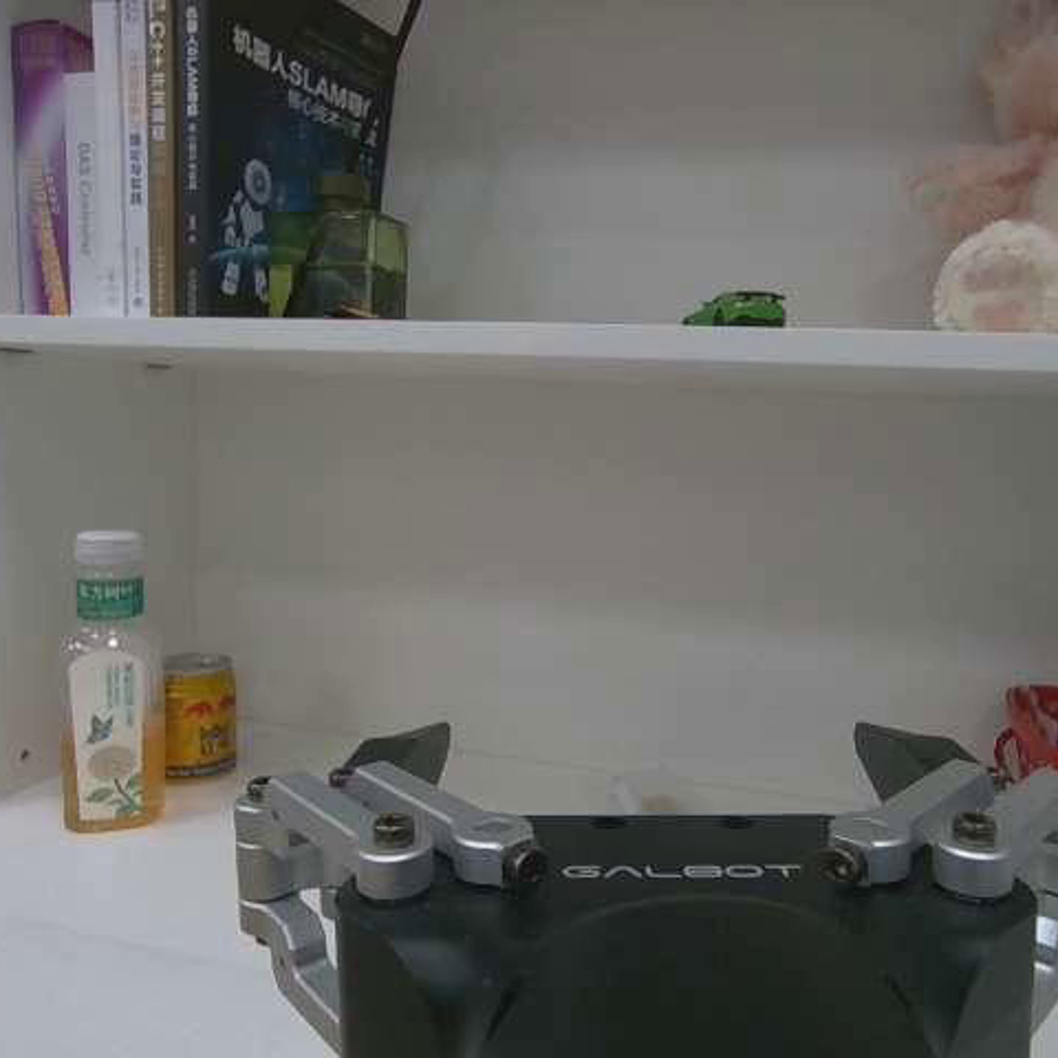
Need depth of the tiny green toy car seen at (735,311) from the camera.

Around 46.8 cm

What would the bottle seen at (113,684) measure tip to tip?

Around 20.7 cm

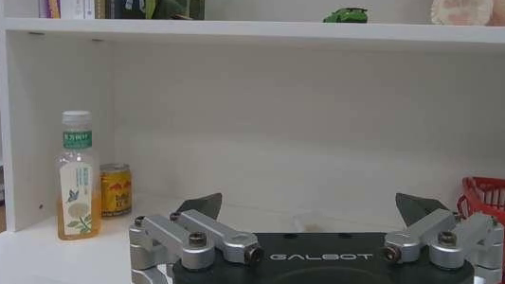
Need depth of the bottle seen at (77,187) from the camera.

Around 58.2 cm

